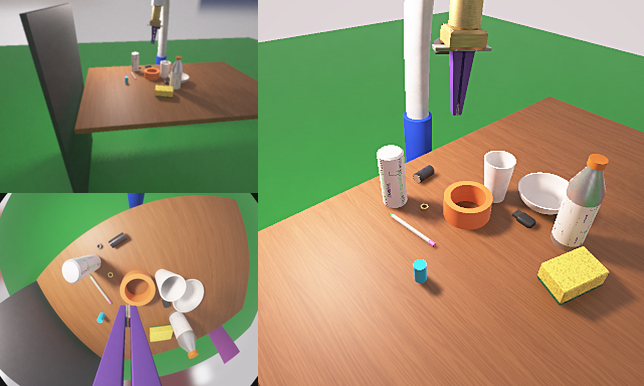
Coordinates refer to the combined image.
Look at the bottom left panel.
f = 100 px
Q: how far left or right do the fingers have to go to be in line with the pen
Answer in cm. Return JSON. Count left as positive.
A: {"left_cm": 9.8}
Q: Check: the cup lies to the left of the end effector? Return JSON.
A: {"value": false}
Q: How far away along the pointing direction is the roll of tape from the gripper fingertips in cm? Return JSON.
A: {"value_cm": 19.0}
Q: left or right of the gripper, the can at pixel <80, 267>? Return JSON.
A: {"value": "left"}
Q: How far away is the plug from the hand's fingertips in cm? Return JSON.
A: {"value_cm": 25.9}
